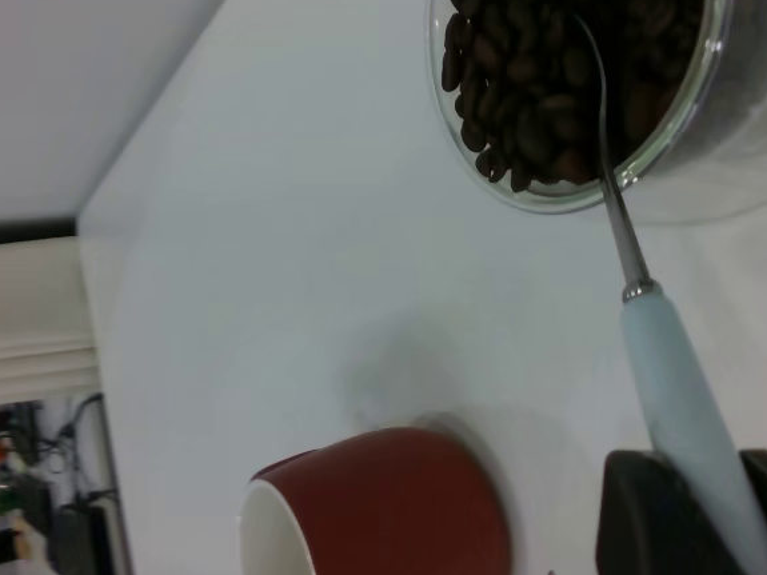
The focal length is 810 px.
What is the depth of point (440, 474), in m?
0.322
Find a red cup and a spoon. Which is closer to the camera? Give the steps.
Red cup: pixel (386, 515), depth: about 30.1 cm
Spoon: pixel (686, 424), depth: about 12.1 cm
Comparison: 12.1 < 30.1
Closer to the camera: spoon
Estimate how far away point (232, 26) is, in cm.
50.1
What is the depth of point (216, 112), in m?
0.538
